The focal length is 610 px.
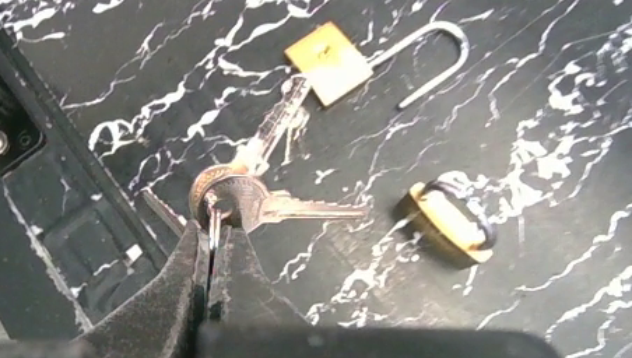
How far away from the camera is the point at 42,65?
48.3cm

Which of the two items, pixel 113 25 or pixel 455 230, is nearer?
pixel 455 230

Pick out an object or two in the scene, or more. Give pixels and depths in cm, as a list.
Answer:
- long-shackled brass padlock (322, 63): 47.8 cm

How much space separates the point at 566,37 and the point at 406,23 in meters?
0.128

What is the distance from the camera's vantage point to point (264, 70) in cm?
49.0

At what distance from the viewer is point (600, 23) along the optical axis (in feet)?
1.684

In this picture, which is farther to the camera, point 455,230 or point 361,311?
point 361,311

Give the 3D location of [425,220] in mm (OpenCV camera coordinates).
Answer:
(74, 28, 431)

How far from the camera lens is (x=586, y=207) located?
0.475 metres

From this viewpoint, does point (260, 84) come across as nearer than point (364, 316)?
No

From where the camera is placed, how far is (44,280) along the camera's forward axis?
440 mm

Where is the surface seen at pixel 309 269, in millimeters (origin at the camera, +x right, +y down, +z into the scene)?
(-6, 67, 454)

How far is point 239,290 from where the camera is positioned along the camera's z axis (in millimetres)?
98

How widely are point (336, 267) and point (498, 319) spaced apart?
0.120 meters

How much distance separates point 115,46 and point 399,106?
23.8cm

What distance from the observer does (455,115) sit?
48.8cm

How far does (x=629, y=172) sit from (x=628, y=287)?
0.283 ft

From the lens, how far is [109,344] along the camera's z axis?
7.4 cm
